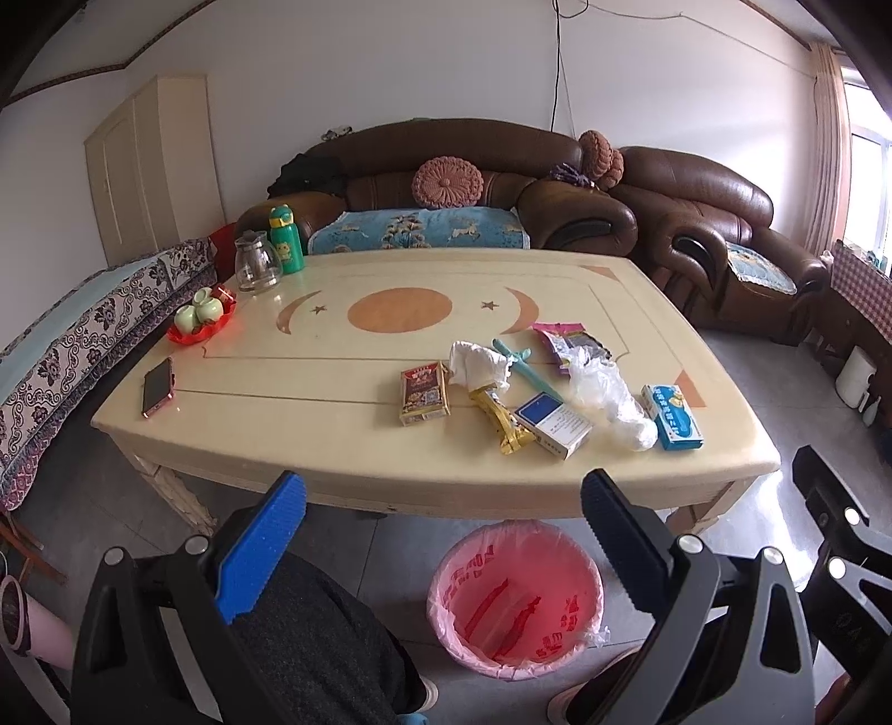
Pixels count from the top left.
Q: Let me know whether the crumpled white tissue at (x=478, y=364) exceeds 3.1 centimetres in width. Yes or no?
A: yes
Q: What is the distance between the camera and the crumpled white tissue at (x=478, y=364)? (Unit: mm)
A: about 451 millimetres
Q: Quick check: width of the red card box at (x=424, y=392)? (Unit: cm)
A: about 6.0 centimetres
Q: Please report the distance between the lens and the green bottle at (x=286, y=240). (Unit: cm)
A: about 83.1 centimetres
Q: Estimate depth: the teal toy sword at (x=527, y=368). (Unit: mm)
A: about 487 millimetres
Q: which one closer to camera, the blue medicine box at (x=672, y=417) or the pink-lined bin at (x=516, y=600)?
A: the blue medicine box
